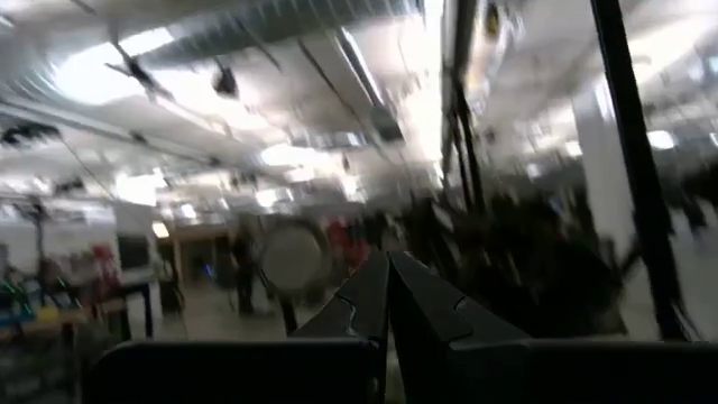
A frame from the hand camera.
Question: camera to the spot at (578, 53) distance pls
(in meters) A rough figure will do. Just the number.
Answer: 3.1

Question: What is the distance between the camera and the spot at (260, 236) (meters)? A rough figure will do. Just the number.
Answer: 0.5

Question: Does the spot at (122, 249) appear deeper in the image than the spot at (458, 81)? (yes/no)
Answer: Yes

